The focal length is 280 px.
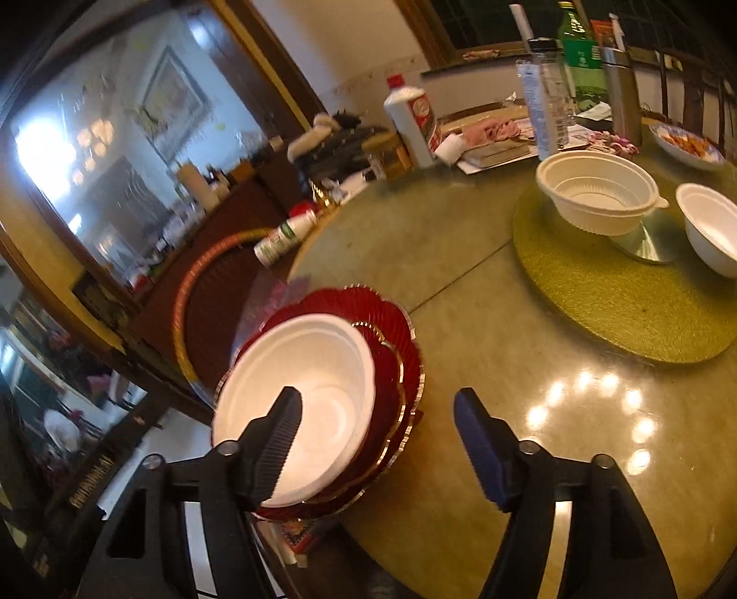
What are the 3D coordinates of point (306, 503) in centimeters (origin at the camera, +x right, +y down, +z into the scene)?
(-4.2, 11.3, 14.1)

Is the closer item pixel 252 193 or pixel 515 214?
pixel 515 214

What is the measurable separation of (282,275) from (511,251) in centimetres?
39.7

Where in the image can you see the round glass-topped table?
(484,369)

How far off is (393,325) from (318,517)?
0.14m

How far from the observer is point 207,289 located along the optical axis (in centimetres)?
102.8

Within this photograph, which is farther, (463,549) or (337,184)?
(337,184)

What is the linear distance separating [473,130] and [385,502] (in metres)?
0.58

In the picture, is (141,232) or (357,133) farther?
(141,232)

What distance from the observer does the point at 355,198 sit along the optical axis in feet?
1.74

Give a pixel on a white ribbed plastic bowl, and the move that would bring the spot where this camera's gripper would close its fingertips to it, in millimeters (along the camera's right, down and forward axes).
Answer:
(599, 194), offset (280, -191, 119)

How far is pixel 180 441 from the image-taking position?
5.036 feet

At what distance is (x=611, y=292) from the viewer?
0.19m

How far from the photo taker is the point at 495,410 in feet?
0.69

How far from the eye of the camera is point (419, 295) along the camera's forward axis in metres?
0.32

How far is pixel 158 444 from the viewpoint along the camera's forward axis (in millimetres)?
1630

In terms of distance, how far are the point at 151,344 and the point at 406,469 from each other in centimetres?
112.9

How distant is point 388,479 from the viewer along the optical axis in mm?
211

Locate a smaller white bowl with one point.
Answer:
(712,226)

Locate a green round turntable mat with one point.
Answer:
(622, 304)

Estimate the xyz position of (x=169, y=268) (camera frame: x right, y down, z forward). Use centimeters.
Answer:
(-83.8, -19.8, 91.4)
